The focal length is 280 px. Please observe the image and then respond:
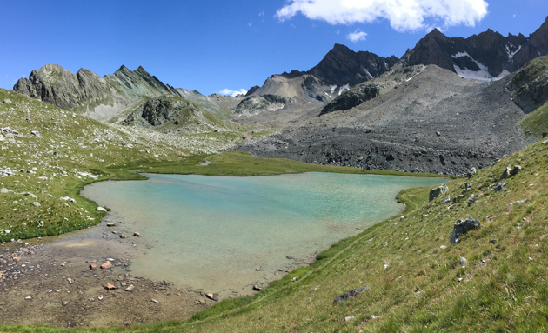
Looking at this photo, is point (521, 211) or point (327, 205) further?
point (327, 205)

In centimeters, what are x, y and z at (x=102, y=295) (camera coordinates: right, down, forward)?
(-1305, 979, 2160)

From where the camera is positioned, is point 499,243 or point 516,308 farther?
point 499,243

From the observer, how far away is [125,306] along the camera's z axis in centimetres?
2071

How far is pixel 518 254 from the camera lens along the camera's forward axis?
1141cm

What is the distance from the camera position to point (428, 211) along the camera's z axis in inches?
1245

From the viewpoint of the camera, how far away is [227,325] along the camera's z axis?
1776 cm

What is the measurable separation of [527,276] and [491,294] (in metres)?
1.28

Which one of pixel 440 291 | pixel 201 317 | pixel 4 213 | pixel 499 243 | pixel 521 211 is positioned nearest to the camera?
pixel 440 291

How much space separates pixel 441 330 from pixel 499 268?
4456 millimetres

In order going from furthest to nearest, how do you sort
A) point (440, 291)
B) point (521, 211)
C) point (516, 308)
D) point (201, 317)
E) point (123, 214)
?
point (123, 214), point (201, 317), point (521, 211), point (440, 291), point (516, 308)

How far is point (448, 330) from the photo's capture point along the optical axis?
827 centimetres

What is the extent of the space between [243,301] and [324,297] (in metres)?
7.73

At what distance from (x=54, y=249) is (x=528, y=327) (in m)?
36.2

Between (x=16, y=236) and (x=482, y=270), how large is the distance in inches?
1580

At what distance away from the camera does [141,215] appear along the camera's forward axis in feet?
143

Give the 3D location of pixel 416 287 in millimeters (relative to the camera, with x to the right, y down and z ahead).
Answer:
(6786, 5755, 13259)

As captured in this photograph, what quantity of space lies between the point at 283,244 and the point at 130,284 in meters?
17.5

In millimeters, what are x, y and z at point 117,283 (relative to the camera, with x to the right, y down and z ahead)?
(-12931, 9665, 23515)

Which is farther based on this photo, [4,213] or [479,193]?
[4,213]

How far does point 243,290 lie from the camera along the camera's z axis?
957 inches

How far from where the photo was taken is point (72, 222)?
35577 millimetres

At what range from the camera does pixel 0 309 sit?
18.8 m
